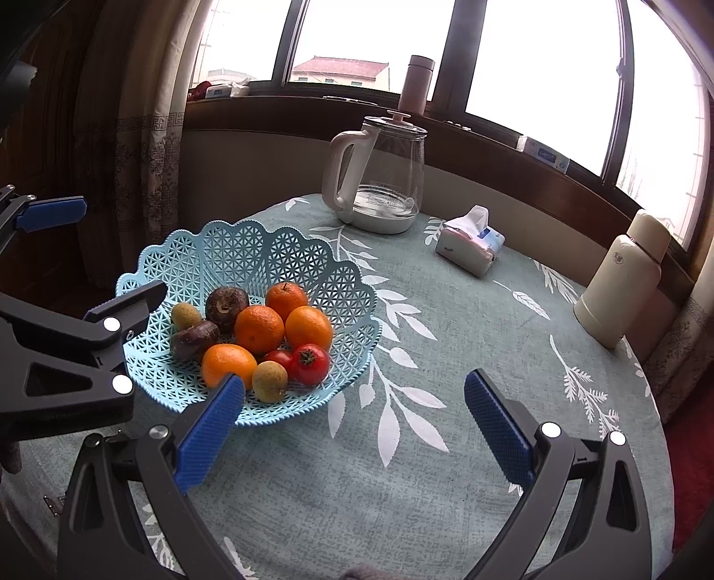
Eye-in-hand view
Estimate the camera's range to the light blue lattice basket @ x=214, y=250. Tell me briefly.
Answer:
Estimated at 25.4 cm.
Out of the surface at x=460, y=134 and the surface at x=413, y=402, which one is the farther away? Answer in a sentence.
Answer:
The surface at x=460, y=134 is further.
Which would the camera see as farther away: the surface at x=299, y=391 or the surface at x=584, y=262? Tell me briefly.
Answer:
Farther: the surface at x=584, y=262
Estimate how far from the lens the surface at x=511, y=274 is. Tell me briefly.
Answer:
Depth: 44.1 cm.
